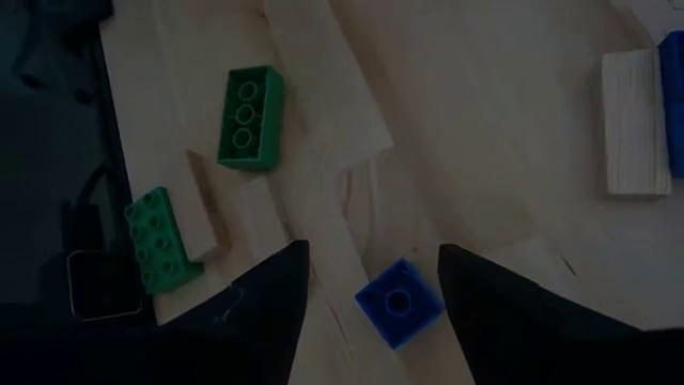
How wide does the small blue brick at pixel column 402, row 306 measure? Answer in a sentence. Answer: My estimate is 32 millimeters.
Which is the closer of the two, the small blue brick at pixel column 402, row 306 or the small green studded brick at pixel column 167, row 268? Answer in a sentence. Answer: The small blue brick sits closer.
